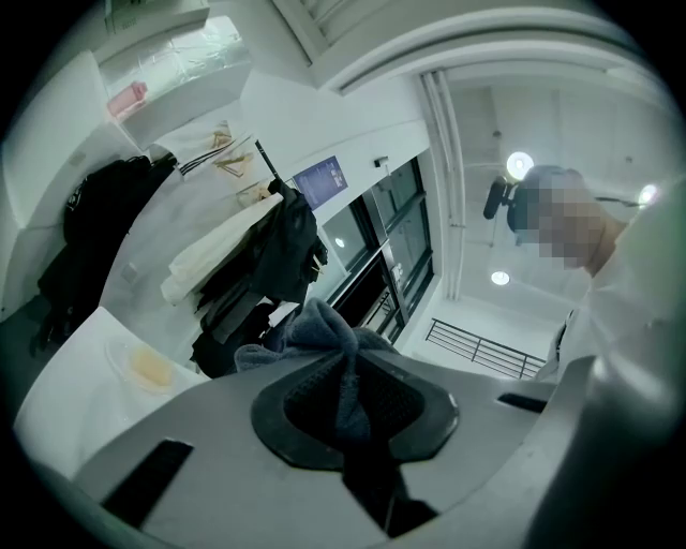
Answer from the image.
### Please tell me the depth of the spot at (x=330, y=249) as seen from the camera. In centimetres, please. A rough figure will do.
188 cm

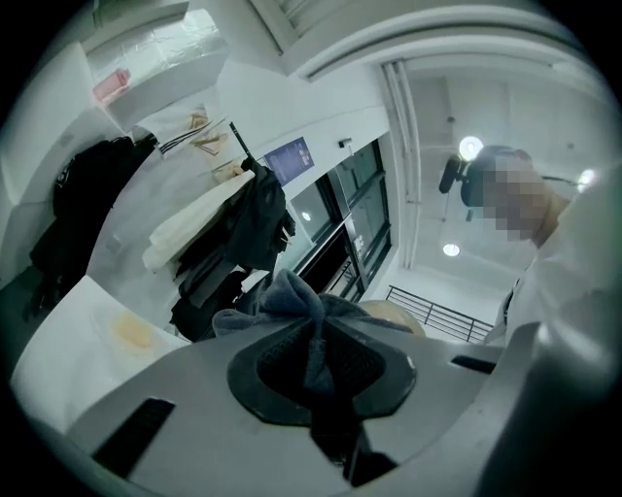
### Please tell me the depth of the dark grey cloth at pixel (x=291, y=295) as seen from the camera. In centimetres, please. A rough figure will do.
10 cm

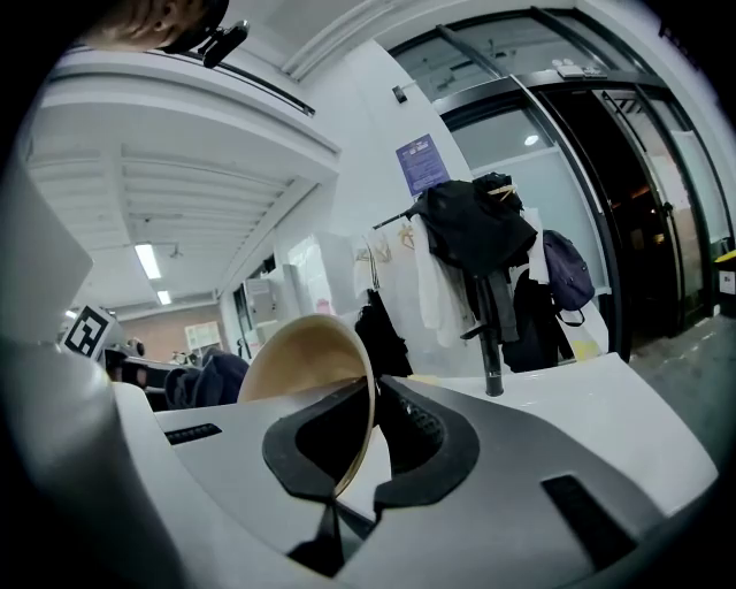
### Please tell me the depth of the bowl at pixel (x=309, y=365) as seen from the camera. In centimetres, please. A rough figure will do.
13 cm

